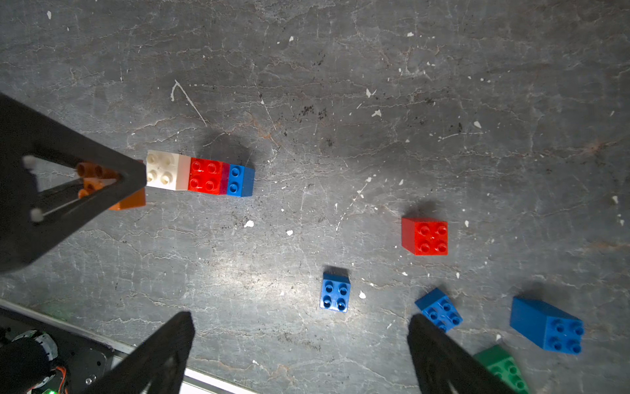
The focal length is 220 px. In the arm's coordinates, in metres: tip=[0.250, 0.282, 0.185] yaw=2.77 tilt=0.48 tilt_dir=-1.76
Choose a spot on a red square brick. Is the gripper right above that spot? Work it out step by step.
Red square brick: pixel (425, 237)
Spot straight below the gripper: (318, 243)
Gap right in the image ≈ 0.108 m
Gap up in the image ≈ 0.014 m
Image right, in the arm's axes = (cos(yaw), sin(yaw)) = (cos(2.77), sin(2.77)) = (-0.932, 0.363)
Image up, in the arm's axes = (-sin(yaw), cos(yaw)) = (-0.363, -0.932)
Move = gap right × image right + gap up × image up = 0.108 × (-0.932, 0.363) + 0.014 × (-0.363, -0.932) = (-0.106, 0.026) m
New position = tip + move = (0.250, 0.282) + (-0.106, 0.026) = (0.144, 0.308) m
Distance to move = √((-0.106)² + 0.026²) = 0.109 m
Lined up (within 0.02 m)? 0.109 ≥ 0.02, so no
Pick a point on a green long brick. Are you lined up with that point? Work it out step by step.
Green long brick: pixel (504, 370)
Spot straight below the gripper: (318, 243)
Gap right in the image ≈ 0.200 m
Gap up in the image ≈ -0.120 m
Image right, in the arm's axes = (cos(yaw), sin(yaw)) = (cos(2.77), sin(2.77)) = (-0.932, 0.363)
Image up, in the arm's axes = (-sin(yaw), cos(yaw)) = (-0.363, -0.932)
Move = gap right × image right + gap up × image up = 0.200 × (-0.932, 0.363) + (-0.120) × (-0.363, -0.932) = (-0.143, 0.184) m
New position = tip + move = (0.250, 0.282) + (-0.143, 0.184) = (0.107, 0.466) m
Distance to move = √((-0.143)² + 0.184²) = 0.233 m
Lined up (within 0.02 m)? 0.233 ≥ 0.02, so no
